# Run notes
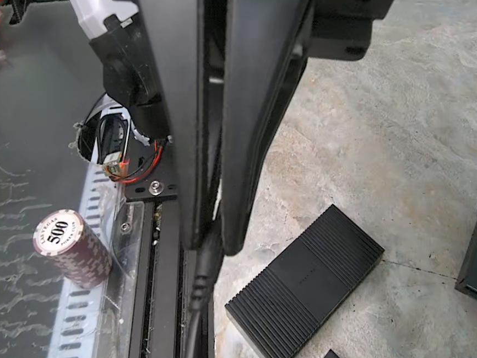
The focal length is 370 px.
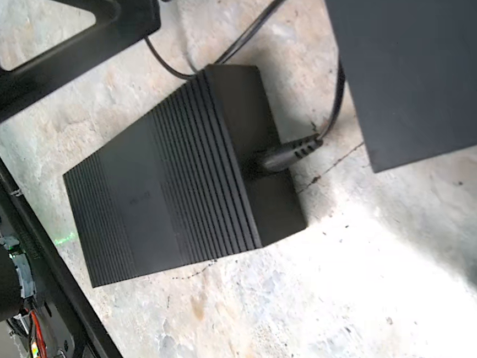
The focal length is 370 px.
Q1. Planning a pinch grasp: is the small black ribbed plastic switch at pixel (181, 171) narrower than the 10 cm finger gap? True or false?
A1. True.

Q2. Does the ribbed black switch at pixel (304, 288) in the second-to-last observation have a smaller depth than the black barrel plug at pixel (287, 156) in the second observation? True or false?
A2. False.

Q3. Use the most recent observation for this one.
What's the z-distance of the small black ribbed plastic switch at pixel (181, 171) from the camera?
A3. 15.4 cm.

